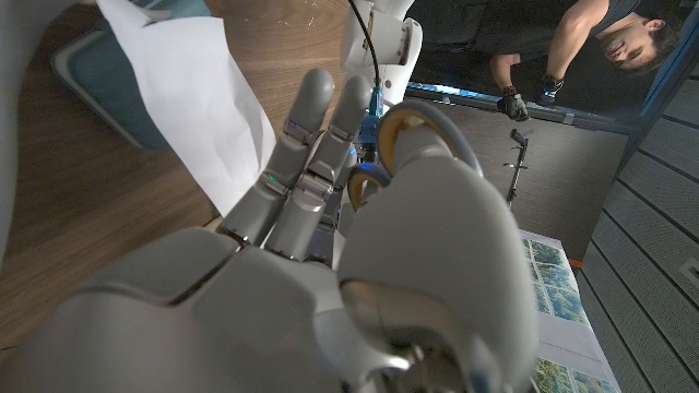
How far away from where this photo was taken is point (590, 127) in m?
1.699

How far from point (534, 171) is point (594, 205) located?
1.528 feet

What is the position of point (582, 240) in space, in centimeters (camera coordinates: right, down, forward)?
(172.4, 25.0, 182.8)

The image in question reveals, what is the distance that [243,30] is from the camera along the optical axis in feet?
1.012

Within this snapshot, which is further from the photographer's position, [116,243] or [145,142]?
[116,243]

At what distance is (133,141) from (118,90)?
0.043m

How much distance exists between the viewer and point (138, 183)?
9.23 inches

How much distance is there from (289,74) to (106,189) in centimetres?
30.8

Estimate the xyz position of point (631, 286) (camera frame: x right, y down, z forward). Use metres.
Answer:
(1.605, 0.437, 1.402)

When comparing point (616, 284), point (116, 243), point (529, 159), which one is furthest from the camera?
point (529, 159)

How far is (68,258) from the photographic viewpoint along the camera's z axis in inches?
7.80

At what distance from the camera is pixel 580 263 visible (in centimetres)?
184.2

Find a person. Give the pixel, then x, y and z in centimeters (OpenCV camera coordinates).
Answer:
(568, 55), at (95.3, -61.5, 107.7)

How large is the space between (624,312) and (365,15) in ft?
6.789

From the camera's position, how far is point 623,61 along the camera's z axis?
106.5 centimetres

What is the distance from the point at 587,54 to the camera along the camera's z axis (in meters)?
1.606

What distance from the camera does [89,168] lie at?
0.197m

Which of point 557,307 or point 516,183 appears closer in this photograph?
point 557,307
